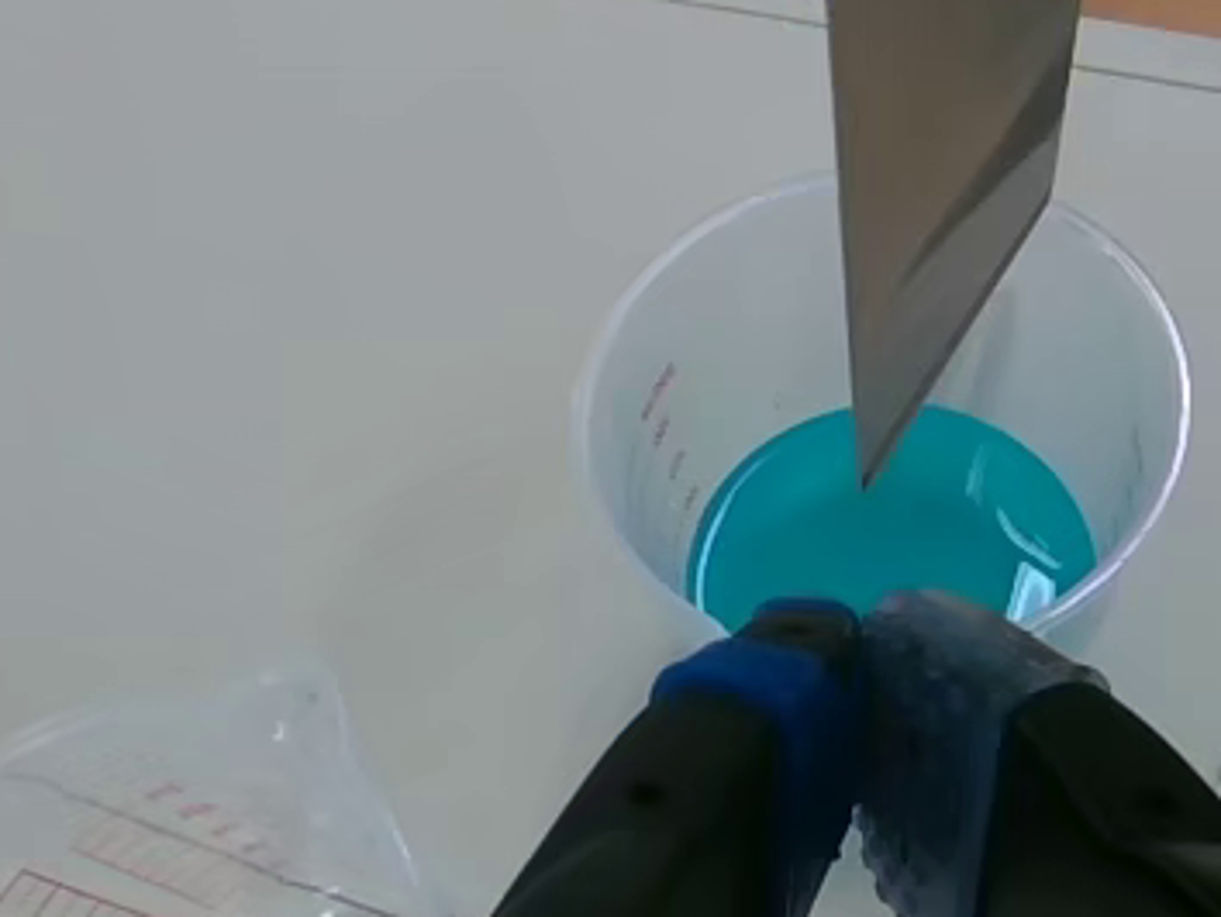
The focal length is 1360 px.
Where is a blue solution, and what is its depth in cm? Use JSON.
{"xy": [967, 515], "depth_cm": 26.6}
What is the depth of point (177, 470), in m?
0.322
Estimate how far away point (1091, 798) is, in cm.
9.2
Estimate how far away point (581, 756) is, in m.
0.277
